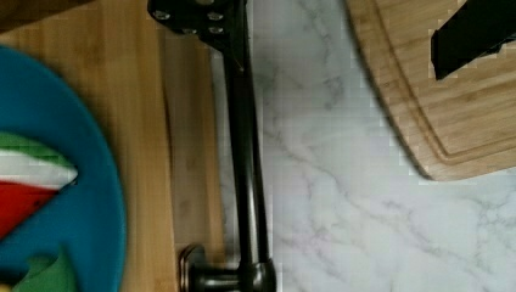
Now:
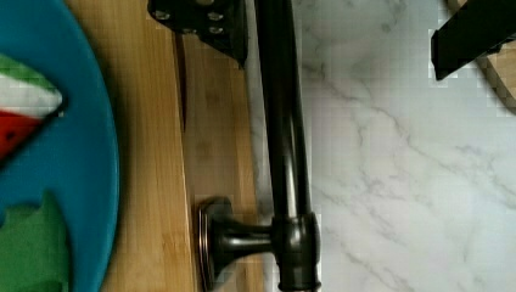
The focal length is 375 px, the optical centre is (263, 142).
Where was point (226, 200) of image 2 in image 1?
[202, 248]
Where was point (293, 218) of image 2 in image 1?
[256, 263]
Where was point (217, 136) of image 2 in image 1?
[194, 194]
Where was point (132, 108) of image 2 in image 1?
[133, 180]
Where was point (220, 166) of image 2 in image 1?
[196, 218]
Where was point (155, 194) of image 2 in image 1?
[149, 247]
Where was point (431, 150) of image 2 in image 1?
[364, 203]
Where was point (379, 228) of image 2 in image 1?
[324, 267]
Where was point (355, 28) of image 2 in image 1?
[306, 105]
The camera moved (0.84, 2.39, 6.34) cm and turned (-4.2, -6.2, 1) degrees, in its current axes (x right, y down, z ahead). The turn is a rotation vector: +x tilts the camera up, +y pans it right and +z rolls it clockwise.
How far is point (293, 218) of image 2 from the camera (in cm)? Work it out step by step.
In image 1: (256, 263)
Lens distortion: small
Without the rotation = (256, 263) rotated by (4.2, 6.2, -1) degrees = (298, 233)
Disparity in y = 233 - 218 = 15 px
Pixels from centre = 233 - 142 = 91 px
Depth = (focal length · move down - pixels from centre · move ahead) / disparity = (375 · 2.39 - 91 · 6.34) / 15 = (896.25 - 576.94) / 15 = 319.31 / 15 = 21.3 cm
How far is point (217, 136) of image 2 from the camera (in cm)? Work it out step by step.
In image 1: (194, 194)
Lens distortion: small
Without the rotation = (194, 194) rotated by (4.2, 6.2, -1) degrees = (236, 166)
Disparity in y = 166 - 136 = 30 px
Pixels from centre = 166 - 142 = 24 px
Depth = (focal length · move down - pixels from centre · move ahead) / disparity = (375 · 2.39 - 24 · 6.34) / 30 = (896.25 - 152.16) / 30 = 744.09 / 30 = 24.8 cm
